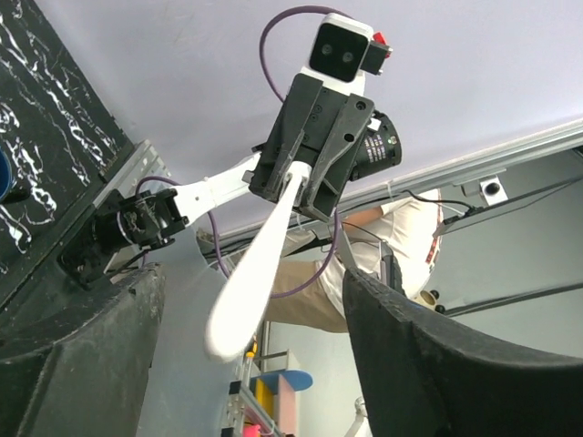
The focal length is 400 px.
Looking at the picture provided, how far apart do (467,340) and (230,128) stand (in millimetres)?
790

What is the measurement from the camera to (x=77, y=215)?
584mm

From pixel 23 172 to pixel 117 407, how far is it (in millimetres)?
540

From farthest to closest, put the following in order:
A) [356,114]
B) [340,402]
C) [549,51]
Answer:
1. [340,402]
2. [549,51]
3. [356,114]

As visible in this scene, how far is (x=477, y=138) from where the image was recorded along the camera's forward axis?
2.658ft

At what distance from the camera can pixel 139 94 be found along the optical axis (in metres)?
0.774

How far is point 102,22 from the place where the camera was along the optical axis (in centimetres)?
69.2

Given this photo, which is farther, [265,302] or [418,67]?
[418,67]

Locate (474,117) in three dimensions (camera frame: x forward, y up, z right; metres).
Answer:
(0.783, 0.193, 0.348)

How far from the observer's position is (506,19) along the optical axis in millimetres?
678

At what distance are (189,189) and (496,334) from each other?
2.865m

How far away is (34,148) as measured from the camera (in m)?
0.539

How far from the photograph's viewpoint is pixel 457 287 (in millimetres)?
3101

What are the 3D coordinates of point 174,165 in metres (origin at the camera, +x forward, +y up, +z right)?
(0.873, 0.120, -0.265)

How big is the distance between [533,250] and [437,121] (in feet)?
9.163

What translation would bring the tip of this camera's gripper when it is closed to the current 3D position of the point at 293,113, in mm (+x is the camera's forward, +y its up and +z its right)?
(145, 97, 16)

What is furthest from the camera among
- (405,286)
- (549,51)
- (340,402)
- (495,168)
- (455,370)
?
(340,402)

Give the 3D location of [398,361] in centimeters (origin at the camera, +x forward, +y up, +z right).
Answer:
(8.8, -3.1, 2.3)

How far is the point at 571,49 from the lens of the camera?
705 millimetres

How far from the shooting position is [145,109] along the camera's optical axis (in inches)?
31.25

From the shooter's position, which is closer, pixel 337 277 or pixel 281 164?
pixel 281 164

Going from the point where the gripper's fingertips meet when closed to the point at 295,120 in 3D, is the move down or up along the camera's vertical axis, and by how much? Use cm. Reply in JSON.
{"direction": "up", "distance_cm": 9.1}

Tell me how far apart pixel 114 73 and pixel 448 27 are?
616 mm

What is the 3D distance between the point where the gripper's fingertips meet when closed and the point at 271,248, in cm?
1.4

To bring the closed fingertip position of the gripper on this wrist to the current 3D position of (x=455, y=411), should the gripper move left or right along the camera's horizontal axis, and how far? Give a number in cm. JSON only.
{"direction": "right", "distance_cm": 4.1}

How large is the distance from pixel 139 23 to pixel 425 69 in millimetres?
525

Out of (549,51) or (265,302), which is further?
(549,51)
